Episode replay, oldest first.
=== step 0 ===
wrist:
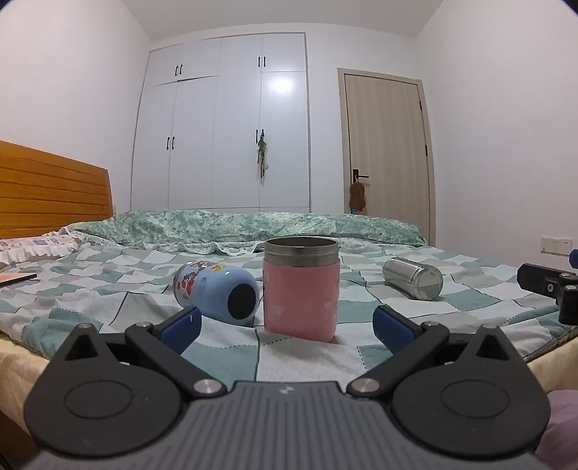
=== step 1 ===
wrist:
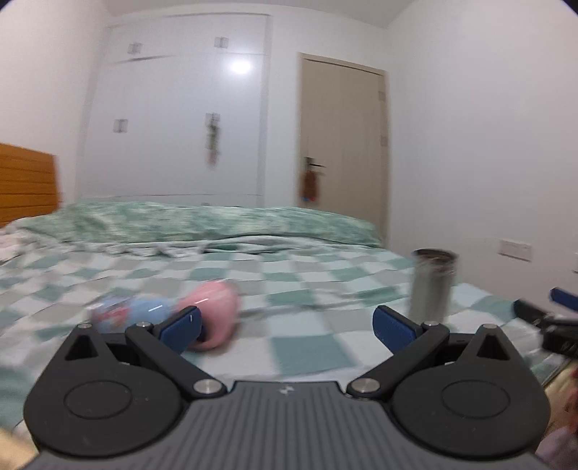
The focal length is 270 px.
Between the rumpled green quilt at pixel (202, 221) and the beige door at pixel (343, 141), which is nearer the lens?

the rumpled green quilt

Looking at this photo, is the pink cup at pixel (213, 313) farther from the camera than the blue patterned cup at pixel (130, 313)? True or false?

true

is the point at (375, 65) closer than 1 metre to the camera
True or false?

false

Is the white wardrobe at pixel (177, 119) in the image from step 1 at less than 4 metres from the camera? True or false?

true

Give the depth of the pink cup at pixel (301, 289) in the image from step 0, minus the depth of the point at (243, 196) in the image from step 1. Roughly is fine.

-2.0 metres

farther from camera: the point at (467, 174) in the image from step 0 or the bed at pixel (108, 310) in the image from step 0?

the point at (467, 174) in the image from step 0

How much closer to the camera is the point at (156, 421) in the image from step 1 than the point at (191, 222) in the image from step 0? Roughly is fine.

1.2 metres

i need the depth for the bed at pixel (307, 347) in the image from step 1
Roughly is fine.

around 0.4 metres

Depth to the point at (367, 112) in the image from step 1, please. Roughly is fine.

around 2.3 metres

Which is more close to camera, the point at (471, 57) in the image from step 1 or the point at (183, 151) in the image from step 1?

the point at (471, 57) in the image from step 1

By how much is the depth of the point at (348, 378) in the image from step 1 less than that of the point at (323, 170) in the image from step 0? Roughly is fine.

2.0 metres

